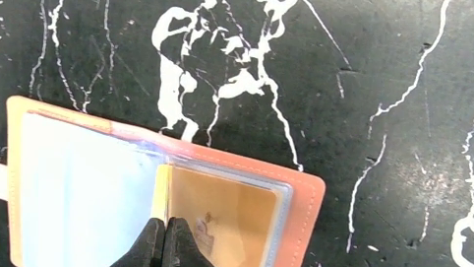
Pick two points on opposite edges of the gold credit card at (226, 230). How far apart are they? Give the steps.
True size ~ 5.7 cm
Opposite edges: (152, 212), (270, 241)
Apparent size = sqrt((270 - 152)**2 + (241 - 212)**2) = 122 px
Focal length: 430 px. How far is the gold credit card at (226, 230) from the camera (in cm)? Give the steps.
Distance = focal length * true size / apparent size = 430 * 5.7 / 122 = 20.1 cm
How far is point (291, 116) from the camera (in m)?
0.177
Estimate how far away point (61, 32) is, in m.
0.199
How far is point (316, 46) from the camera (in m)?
0.165
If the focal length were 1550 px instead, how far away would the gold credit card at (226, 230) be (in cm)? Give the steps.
Distance = focal length * true size / apparent size = 1550 * 5.7 / 122 = 72.4 cm
